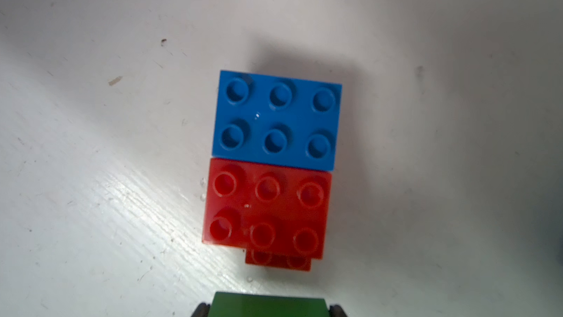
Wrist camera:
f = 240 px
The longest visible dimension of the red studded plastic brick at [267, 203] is 50 millimetres.
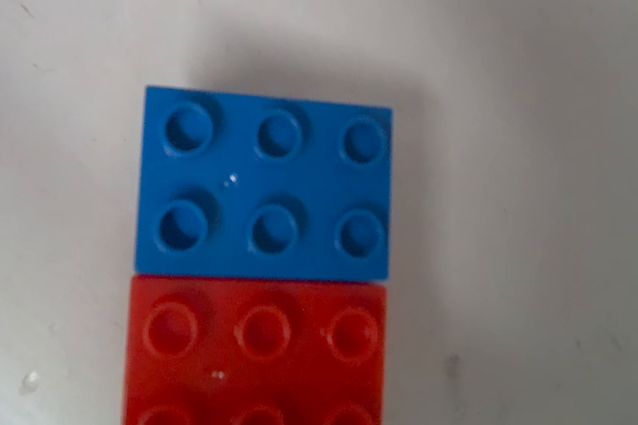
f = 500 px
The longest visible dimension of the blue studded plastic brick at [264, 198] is 41 millimetres.
